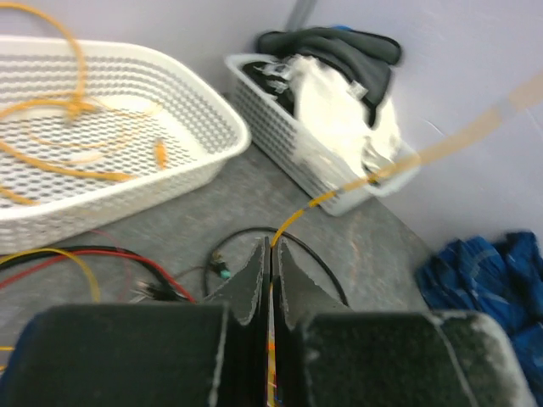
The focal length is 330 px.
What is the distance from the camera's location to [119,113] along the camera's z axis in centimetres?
48.5

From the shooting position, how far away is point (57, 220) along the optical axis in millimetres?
278

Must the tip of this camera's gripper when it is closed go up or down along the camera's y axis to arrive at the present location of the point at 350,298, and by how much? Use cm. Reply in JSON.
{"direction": "down", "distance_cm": 10.9}

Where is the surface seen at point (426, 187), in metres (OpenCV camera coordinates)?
(0.297, -0.033, 0.655)

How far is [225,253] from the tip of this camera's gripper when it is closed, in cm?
26.9

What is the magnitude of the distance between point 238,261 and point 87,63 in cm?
32.8

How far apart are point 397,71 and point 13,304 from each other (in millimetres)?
662

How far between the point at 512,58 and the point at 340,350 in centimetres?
66.1

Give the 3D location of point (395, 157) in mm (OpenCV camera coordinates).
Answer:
(235, -93, 651)

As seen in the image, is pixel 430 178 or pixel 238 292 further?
pixel 430 178

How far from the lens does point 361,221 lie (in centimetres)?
59.1

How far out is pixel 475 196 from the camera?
609mm

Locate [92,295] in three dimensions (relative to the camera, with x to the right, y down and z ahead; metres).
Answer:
(-0.170, 0.084, 0.305)

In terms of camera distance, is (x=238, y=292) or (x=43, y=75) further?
(x=43, y=75)

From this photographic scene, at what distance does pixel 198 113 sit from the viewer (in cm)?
49.9

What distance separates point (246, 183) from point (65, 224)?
271mm

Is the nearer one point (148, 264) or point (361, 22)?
point (148, 264)

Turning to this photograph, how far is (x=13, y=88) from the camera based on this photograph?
38.6 cm

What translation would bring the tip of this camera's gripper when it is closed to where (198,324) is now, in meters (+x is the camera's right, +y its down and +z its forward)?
(-0.006, -0.007, -0.116)

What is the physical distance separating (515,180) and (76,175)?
66.6 cm

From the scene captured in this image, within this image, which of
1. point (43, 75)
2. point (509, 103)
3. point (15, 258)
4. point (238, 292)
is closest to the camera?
point (238, 292)

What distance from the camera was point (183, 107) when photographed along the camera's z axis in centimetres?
51.0

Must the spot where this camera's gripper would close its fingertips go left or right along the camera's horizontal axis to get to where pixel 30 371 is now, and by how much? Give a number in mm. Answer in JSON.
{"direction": "left", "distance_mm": 21}

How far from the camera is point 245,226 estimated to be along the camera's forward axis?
45.4cm

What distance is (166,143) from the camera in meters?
0.486

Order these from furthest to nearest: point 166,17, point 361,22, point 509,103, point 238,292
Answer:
point 361,22
point 509,103
point 166,17
point 238,292

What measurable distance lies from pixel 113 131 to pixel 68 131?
0.055 m
